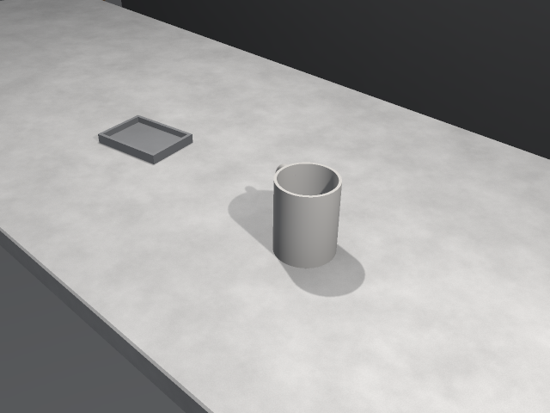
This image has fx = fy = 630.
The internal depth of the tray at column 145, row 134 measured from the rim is 0.3 in.
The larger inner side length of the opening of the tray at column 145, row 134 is 3.6 in.
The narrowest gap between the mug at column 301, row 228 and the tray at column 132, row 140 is 7.4 in.
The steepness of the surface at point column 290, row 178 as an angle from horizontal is 90°.
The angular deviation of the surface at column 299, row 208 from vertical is 0°.
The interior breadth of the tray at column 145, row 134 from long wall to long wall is 2.5 in.
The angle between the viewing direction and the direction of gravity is 57°.
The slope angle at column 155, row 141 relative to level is 0°.
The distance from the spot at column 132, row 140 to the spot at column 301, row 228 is 13.3 in.
